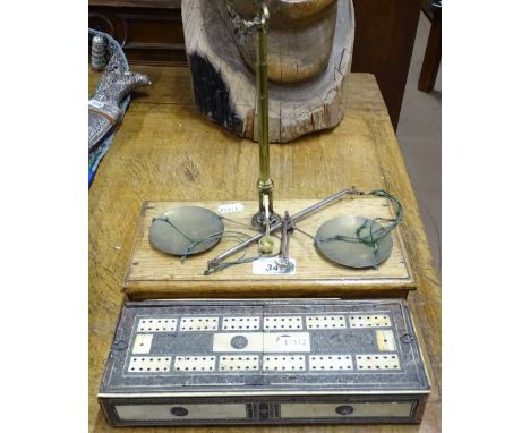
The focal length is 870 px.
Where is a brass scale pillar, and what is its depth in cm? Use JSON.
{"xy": [263, 127], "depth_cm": 88.5}
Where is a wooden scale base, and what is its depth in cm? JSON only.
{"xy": [246, 276], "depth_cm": 91.7}
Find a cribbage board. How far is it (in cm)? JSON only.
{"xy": [264, 363], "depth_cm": 84.4}
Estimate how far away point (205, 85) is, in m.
1.204
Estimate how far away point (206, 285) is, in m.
0.912
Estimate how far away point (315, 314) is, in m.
0.890
